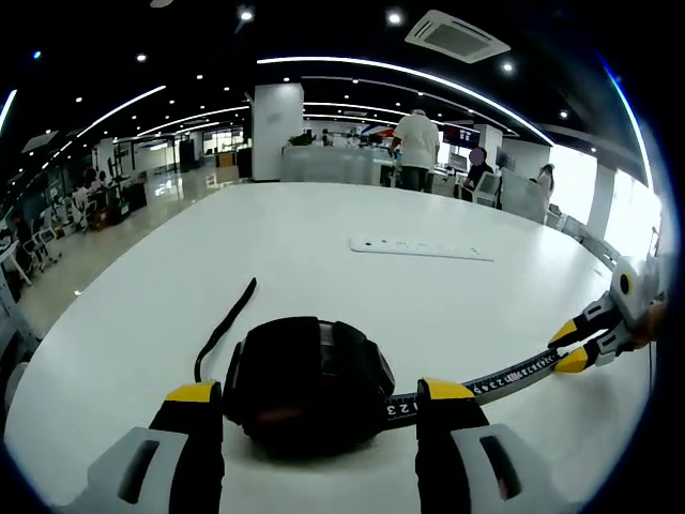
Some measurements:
How far into the scene is the point at 311,369, counting from the camera? Give it in cm.
Answer: The camera is 8 centimeters from the point at 311,369.
i need the depth for point 383,269
Give it in cm.
Answer: I'd estimate 31 centimeters.
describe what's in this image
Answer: A fisheye view of a white table in an open office, where a gripper is at a black tape measure and another yellow-tipped gripper on the right is at the end of its pulled-out tape, with people and desks in the background.
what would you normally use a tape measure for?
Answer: It's used for measuring lengths and distances.
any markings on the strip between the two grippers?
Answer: Yes, it's dark with white numbers and graduation marks along it.
